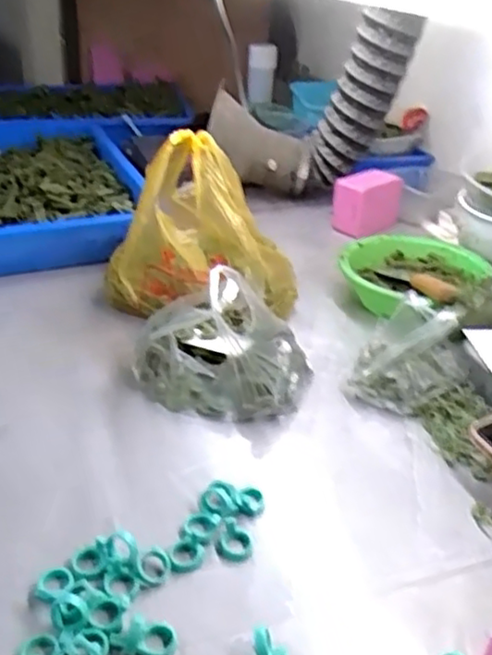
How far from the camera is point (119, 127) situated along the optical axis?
1.492 metres

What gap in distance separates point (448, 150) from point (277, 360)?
0.791m

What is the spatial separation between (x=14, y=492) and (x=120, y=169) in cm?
75.3

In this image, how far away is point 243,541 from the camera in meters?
0.559

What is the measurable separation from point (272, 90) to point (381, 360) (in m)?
1.272

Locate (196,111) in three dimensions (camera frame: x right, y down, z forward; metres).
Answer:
(-0.121, -0.529, 1.612)

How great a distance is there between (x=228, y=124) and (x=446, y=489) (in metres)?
0.763

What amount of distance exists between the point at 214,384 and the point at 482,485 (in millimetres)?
279

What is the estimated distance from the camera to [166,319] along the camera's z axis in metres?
0.721

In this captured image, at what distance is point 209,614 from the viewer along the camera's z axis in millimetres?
503

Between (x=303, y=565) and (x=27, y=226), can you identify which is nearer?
(x=303, y=565)

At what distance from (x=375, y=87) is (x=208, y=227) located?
470 millimetres

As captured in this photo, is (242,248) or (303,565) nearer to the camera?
(303,565)

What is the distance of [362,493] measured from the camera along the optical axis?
628mm

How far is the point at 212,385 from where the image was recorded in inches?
27.68

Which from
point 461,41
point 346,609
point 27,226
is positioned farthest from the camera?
point 461,41

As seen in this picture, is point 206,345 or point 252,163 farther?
point 252,163

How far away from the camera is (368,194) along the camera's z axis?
1.136 m

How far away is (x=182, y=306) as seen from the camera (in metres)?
0.708

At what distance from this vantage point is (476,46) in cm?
113.6

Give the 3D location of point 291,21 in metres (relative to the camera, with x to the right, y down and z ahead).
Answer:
(0.109, -0.736, 1.591)

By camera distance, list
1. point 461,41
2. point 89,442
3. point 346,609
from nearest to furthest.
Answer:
point 346,609 < point 89,442 < point 461,41

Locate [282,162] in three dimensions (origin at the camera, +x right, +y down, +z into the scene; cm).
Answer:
(6.7, -30.7, 122.9)
